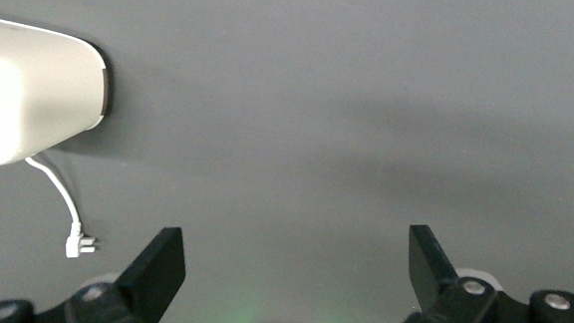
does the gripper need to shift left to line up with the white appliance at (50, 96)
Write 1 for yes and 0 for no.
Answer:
1
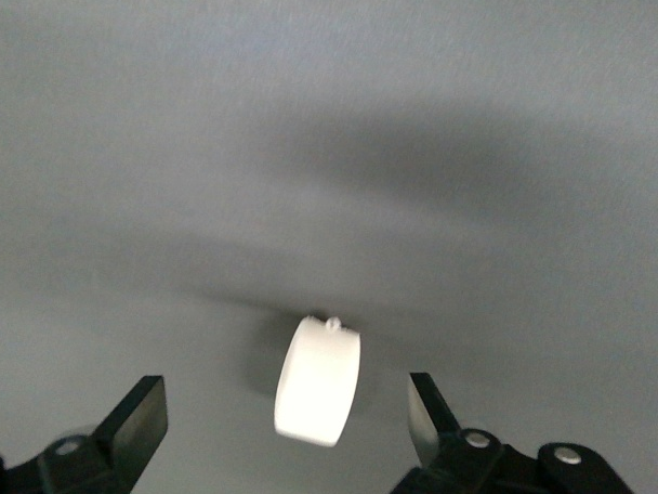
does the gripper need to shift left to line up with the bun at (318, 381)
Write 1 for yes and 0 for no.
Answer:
0
